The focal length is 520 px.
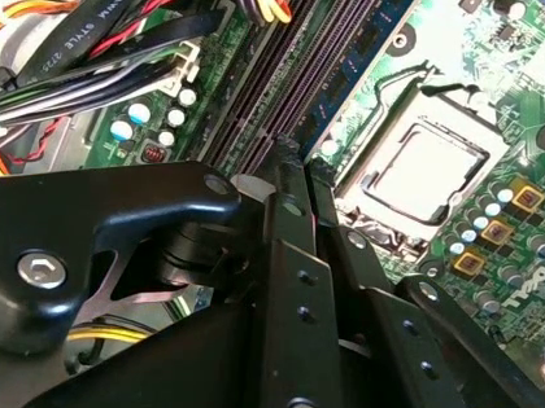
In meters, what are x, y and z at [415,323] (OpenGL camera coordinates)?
(0.026, -0.022, -0.096)

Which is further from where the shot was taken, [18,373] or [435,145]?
[435,145]

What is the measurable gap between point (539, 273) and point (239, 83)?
0.16m

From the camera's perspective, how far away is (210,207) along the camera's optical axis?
10.6cm

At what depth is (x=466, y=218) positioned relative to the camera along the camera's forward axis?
0.706 ft

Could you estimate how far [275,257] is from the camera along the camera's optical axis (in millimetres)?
96

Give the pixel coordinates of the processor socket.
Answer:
(418, 169)

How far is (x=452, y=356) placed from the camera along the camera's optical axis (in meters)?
0.11

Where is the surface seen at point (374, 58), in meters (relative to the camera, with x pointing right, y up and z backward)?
(0.032, 0.046, -0.163)

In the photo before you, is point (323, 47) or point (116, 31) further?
point (323, 47)

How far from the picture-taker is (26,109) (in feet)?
0.40

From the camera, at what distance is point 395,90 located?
0.19 meters

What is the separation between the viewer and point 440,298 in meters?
0.12

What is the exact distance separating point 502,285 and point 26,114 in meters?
0.21

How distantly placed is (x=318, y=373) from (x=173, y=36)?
9.6cm

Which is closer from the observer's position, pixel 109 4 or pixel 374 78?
pixel 109 4

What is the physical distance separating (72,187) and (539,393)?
9.5 centimetres

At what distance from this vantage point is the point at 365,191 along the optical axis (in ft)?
0.68
